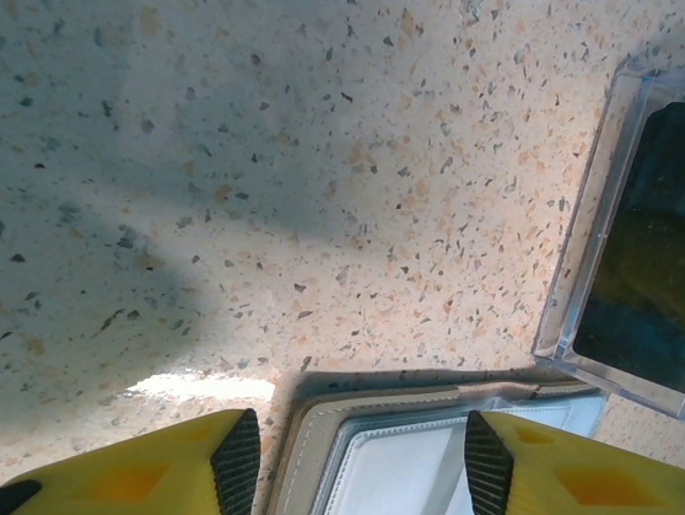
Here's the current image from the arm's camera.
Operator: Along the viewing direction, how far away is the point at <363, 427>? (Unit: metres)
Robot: Roughly 0.128 m
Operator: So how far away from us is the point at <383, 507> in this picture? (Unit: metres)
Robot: Roughly 0.142 m
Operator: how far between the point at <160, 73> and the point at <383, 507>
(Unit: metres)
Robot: Roughly 0.129 m
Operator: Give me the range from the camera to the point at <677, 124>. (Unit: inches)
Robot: Roughly 5.5 in
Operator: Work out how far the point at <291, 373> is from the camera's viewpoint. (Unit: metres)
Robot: Roughly 0.121 m
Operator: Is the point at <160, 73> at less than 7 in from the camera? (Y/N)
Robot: Y
